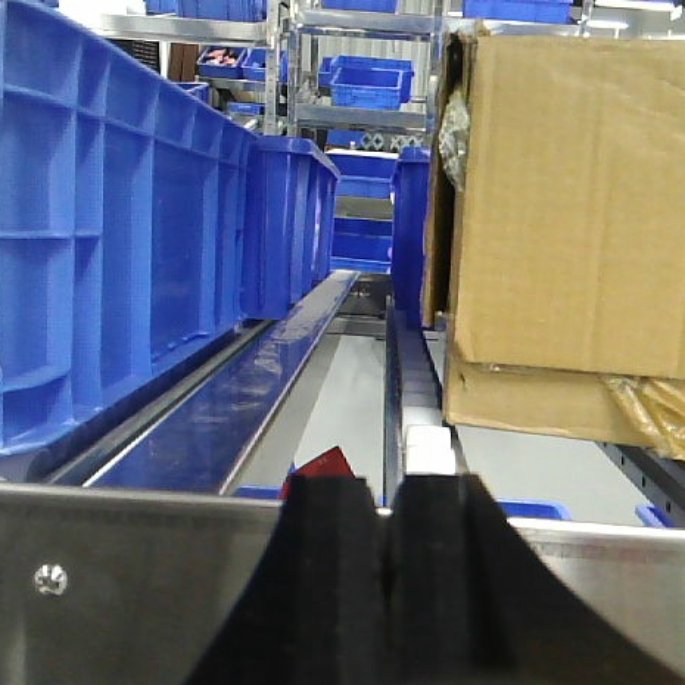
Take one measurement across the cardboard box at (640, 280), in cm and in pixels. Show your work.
Physical span ≈ 18.6 cm
Edges: (636, 444), (646, 41)
Apparent span = √((646 − 636)² + (444 − 41)²) = 403 px
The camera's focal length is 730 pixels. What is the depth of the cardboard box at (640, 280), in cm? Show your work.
Distance = focal length × physical span / apparent span = 730 × 18.6 / 403 = 33.7 cm
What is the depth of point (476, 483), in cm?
11.0
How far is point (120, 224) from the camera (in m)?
0.348
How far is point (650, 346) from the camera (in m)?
0.348
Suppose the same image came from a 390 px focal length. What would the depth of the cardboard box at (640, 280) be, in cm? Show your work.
Distance = focal length × physical span / apparent span = 390 × 18.6 / 403 = 18.0 cm
